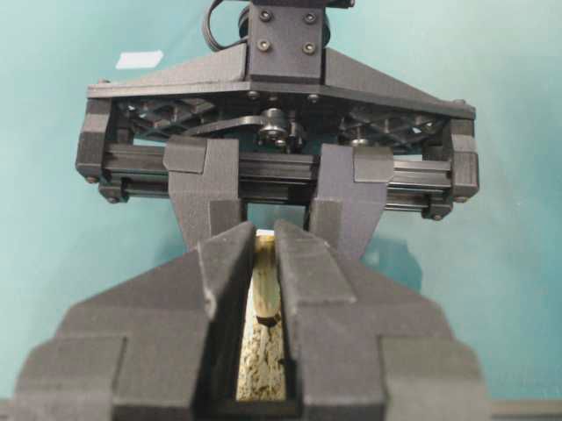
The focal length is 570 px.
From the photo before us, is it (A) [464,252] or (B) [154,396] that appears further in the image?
(A) [464,252]

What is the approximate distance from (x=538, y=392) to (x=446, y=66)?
8.97 inches

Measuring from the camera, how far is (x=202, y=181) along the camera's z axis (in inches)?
7.93

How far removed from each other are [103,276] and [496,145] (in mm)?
222

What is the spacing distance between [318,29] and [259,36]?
0.84 inches

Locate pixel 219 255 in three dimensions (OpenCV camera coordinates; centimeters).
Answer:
(-1.2, 0.8, 12.3)

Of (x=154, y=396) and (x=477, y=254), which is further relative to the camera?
(x=477, y=254)

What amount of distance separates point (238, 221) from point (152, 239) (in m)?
0.08

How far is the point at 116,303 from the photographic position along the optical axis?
93 mm

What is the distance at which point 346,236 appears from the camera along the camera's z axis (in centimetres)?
20.3

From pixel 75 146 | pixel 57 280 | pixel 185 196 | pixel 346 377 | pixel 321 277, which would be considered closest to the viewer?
pixel 346 377

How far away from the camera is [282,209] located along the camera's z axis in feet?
0.93

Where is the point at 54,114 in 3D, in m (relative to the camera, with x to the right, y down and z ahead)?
(-0.128, -0.060, 0.326)

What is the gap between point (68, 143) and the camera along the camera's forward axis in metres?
0.31

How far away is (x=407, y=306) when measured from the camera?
0.291 ft

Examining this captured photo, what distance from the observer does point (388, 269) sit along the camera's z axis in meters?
0.26

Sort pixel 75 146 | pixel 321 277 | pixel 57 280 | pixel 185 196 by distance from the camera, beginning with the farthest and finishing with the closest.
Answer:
pixel 75 146
pixel 57 280
pixel 185 196
pixel 321 277

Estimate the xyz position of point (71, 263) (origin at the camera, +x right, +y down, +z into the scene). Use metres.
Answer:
(-0.092, 0.020, 0.255)

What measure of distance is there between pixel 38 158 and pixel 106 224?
0.07 metres

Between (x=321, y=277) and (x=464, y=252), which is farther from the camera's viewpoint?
(x=464, y=252)

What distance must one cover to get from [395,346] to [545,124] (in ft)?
0.99

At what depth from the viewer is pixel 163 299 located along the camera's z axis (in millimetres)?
94

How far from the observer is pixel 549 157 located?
0.32 m
